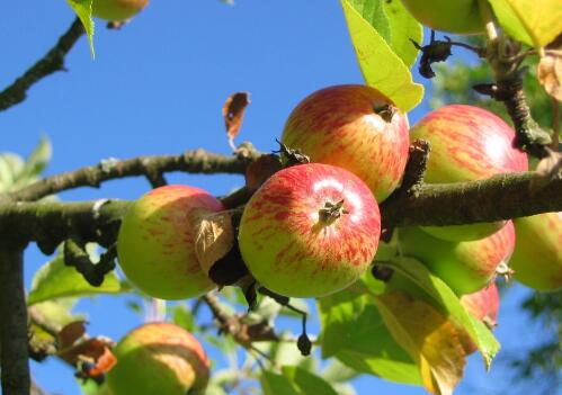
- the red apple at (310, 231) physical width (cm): 6.4
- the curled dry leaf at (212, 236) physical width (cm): 1.8
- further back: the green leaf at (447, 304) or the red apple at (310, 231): green leaf
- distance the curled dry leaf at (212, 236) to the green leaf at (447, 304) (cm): 14.4
